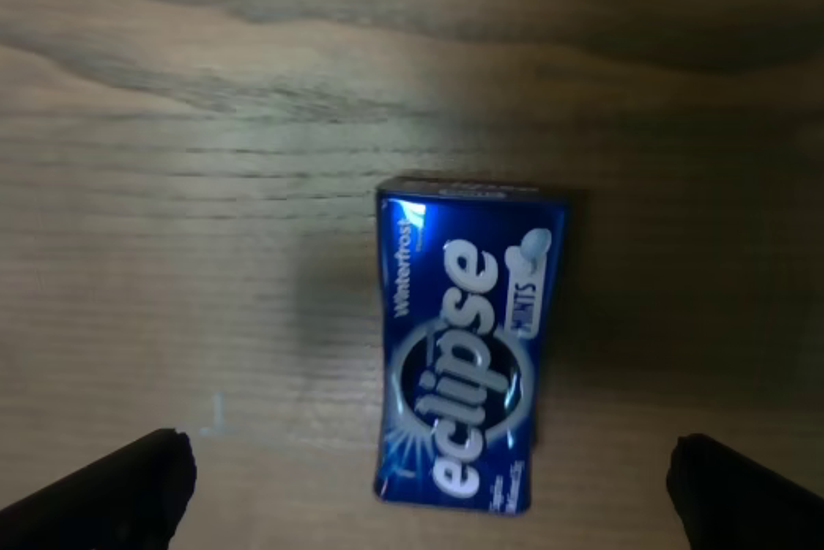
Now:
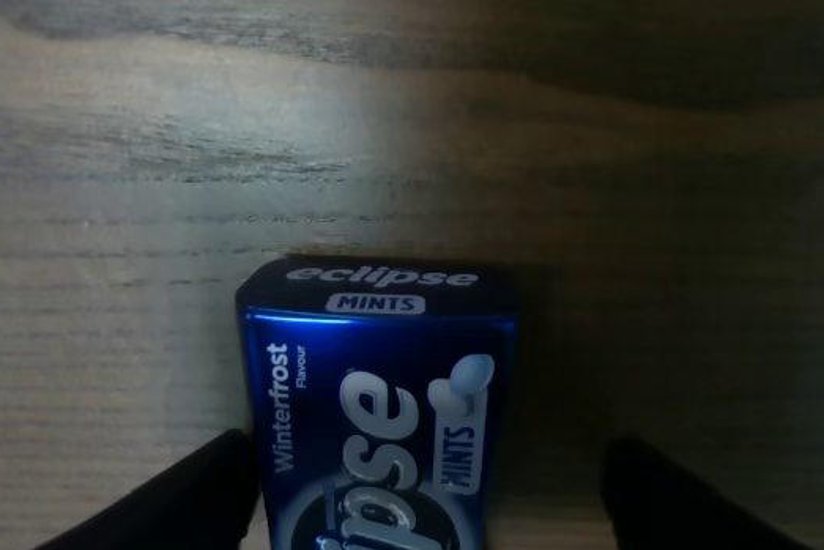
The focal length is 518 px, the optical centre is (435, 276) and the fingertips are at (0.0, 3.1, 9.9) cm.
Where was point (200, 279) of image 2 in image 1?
[334, 195]
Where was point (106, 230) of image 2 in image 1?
[271, 158]
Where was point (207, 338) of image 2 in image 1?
[333, 238]
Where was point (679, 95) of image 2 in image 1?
[690, 63]
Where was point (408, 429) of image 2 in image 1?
[489, 284]
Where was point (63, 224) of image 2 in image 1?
[242, 153]
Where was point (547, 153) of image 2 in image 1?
[591, 105]
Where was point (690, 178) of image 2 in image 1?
[699, 124]
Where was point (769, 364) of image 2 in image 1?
[762, 270]
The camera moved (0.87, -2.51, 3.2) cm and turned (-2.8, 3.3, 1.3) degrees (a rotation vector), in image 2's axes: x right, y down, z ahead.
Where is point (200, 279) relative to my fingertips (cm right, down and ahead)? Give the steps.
Match in image 1: (334, 195)
Lens distortion: small
Corrected for the turn = (334, 195) rotated by (2.8, -3.3, -1.3) degrees = (299, 170)
Shift in y = 170 - 279 = -109 px
Pixels from centre = 170 - 276 = -106 px
Depth = (focal length * move down - pixels from centre * move ahead) / shift = (518 * (-2.51) - (-106) * 3.2) / (-109) = (-1300.18 - (-339.2)) / (-109) = -960.98 / (-109) = 8.8 cm
Right of the camera = (x - centre x) * depth / focal length = (200 - 435) * 8.8 / 518 = -4.0 cm
Down from the camera = (y - centre y) * depth / focal length = (279 - 276) * 8.8 / 518 = 0.1 cm
Offset = (right, down, depth) - fingertips = (-4.0, 0.1, 8.8) - (0.0, 3.1, 9.9) = (-4.0, -3.0, -1.1) cm
Would closing now pinch that exact spot? no
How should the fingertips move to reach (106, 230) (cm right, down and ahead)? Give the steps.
Match in image 1: (271, 158)
Lens distortion: small
Corrected for the turn = (271, 158) rotated by (2.8, -3.3, -1.3) degrees = (232, 133)
Shift in x = 232 - 106 = 126 px
Pixels from centre = 232 - 435 = -203 px
Depth = (focal length * move right - pixels from centre * move ahead) / shift = (518 * 0.87 - (-203) * 3.2) / 126 = (450.66 - (-649.6)) / 126 = 1100.26 / 126 = 8.7 cm
Right of the camera = (x - centre x) * depth / focal length = (106 - 435) * 8.7 / 518 = -5.5 cm
Down from the camera = (y - centre y) * depth / focal length = (230 - 276) * 8.7 / 518 = -0.8 cm
Offset = (right, down, depth) - fingertips = (-5.5, -0.8, 8.7) - (0.0, 3.1, 9.9) = (-5.5, -3.9, -1.2) cm
Would closing now pinch that exact spot? no
